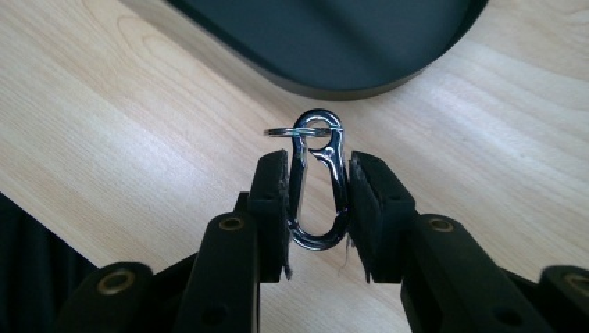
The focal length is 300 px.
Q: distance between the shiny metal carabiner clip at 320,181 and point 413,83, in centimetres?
~7.8 cm
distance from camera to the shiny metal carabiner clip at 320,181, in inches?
~7.1 in
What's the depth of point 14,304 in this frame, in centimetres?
~20.9 cm
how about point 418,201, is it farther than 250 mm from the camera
No
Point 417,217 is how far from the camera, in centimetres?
~7.4 cm
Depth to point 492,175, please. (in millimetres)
~170 mm
